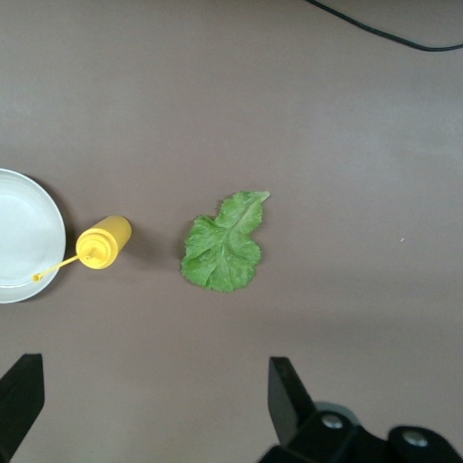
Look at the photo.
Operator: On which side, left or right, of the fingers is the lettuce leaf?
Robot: right
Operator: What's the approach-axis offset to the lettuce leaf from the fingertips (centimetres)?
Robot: 40.8
